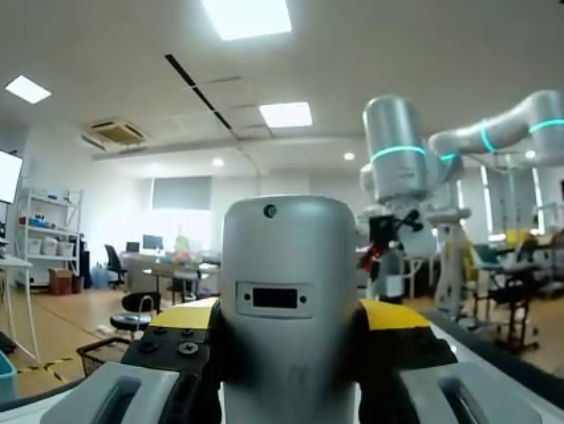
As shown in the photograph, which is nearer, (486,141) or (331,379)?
(331,379)

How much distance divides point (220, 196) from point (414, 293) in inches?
154.95

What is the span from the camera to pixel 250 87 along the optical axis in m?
2.79

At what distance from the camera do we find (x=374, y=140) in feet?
1.48

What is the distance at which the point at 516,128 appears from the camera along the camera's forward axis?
1.663 ft

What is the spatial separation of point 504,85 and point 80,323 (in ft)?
18.00

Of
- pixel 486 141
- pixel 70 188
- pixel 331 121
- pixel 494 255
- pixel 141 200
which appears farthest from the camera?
pixel 141 200

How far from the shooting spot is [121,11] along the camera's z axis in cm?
150.7

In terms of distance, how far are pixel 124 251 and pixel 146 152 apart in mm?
2344

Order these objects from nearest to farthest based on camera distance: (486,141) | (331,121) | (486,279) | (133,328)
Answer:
(486,141)
(133,328)
(486,279)
(331,121)

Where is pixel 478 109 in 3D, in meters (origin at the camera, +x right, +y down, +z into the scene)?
(2.620, -1.296, 2.894)

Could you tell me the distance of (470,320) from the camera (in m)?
1.71

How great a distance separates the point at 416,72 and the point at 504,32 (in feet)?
3.53

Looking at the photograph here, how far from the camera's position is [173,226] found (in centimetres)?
534.3

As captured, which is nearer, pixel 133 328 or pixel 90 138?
pixel 133 328

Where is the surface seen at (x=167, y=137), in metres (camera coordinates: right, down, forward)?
(-1.816, -1.133, 4.075)

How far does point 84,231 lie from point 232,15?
4.69 metres

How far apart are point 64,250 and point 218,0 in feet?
14.28

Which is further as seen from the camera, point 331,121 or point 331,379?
point 331,121

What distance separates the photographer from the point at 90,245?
14.749 ft

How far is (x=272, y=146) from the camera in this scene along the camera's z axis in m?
4.31

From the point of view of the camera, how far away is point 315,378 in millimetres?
79

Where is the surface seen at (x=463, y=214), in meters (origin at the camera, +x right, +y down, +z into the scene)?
(1.372, 0.055, 1.818)
